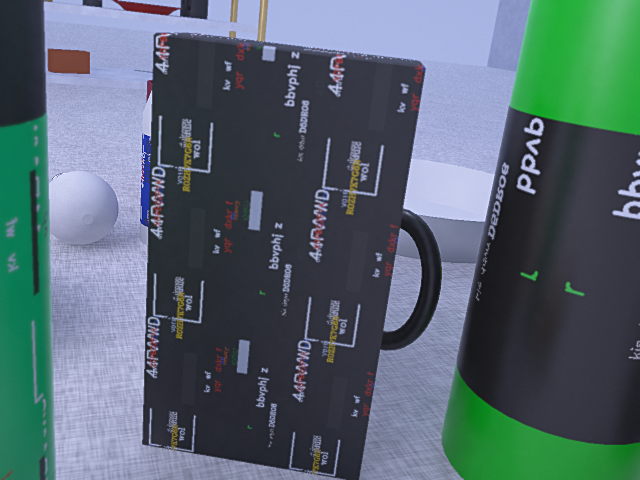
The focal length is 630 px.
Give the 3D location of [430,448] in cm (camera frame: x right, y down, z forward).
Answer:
(5.1, 9.5, 29.0)

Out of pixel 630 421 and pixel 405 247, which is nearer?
pixel 630 421

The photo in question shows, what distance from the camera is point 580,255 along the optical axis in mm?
220

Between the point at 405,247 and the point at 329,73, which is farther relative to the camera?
the point at 405,247

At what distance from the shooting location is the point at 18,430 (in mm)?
150

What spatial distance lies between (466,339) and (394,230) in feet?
0.242

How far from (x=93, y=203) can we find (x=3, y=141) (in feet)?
1.114

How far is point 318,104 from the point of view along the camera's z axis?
0.709ft

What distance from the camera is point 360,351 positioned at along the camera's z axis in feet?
0.798

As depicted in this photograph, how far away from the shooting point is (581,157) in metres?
0.214

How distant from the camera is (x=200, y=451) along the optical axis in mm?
266

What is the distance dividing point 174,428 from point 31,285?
13.6 centimetres

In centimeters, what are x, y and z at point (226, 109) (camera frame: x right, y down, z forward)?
(-3.3, -4.5, 22.0)

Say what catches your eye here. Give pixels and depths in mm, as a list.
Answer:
- bulb [81,207]: 448 mm

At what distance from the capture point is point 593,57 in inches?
8.11

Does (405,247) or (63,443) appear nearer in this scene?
(63,443)

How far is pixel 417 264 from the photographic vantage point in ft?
1.713

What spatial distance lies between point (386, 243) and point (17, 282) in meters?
0.127
